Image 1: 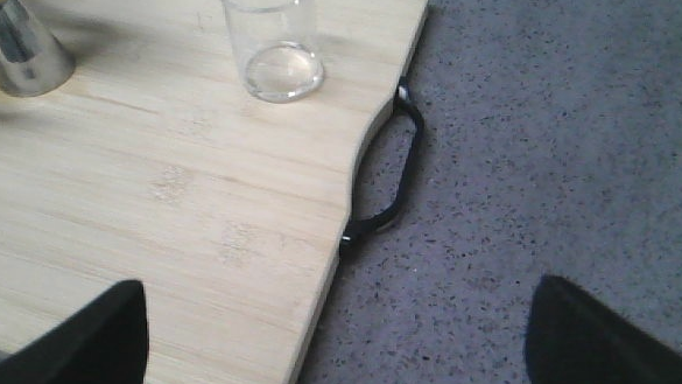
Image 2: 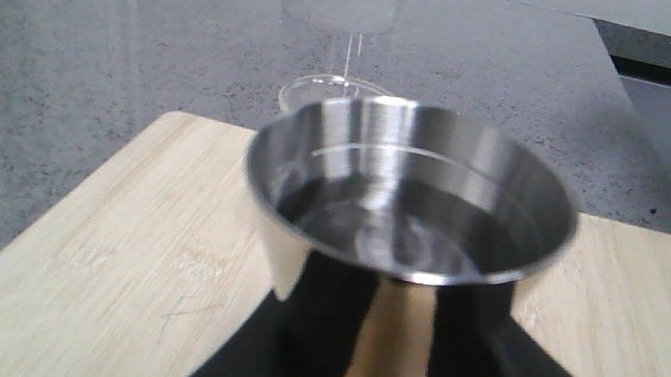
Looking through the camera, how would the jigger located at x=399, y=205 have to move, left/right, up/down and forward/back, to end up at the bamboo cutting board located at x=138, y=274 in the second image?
Left by 91 millimeters / down by 35 millimeters / forward by 108 millimeters.

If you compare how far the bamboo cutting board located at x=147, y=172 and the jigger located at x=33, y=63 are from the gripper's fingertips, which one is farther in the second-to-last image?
The jigger.

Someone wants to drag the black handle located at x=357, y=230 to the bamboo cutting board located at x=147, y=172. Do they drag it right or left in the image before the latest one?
Left.

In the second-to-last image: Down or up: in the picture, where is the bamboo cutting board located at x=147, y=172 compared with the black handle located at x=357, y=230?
Up.

